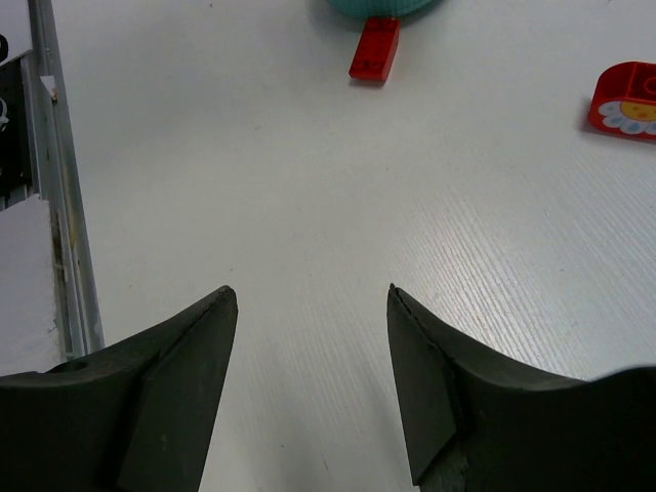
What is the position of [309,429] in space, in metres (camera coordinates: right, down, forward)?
(-0.014, 0.129, 0.291)

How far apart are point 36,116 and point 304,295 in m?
0.424

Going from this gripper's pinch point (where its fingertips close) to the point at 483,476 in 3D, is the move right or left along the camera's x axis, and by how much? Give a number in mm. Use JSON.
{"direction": "right", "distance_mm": 33}

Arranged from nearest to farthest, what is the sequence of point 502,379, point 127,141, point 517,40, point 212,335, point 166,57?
point 502,379 < point 212,335 < point 517,40 < point 127,141 < point 166,57

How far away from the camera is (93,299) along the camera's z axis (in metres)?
0.375

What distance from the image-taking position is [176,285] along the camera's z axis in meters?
0.358

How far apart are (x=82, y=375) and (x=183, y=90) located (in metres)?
0.433

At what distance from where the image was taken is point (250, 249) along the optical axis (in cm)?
35.1

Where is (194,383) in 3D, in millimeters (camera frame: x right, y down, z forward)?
(-35, 35, 105)

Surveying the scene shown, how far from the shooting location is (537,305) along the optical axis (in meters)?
0.280

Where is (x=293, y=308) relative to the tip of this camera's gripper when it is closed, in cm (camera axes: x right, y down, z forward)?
(-2.2, 2.8, 17.4)

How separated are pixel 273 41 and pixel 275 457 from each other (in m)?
0.399

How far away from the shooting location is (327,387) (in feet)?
0.974

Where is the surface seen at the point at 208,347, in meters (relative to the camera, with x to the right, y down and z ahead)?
(-0.035, 0.028, 0.116)

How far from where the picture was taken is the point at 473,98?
345mm

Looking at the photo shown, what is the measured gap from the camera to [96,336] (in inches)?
14.22

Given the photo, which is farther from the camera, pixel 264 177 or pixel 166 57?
pixel 166 57

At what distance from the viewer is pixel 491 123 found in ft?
1.095

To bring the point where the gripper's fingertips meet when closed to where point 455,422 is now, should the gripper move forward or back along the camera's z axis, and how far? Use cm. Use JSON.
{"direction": "back", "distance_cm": 7.6}

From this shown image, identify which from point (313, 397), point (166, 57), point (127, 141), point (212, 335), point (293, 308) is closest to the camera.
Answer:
point (212, 335)

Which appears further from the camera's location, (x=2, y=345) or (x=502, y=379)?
(x=2, y=345)

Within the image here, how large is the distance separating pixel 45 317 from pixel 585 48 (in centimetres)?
54.0

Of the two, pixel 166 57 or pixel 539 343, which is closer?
pixel 539 343

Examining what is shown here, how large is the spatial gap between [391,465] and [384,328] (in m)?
0.093

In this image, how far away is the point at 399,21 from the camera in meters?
0.377

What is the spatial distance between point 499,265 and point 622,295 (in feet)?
0.262

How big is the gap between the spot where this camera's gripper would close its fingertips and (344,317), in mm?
167
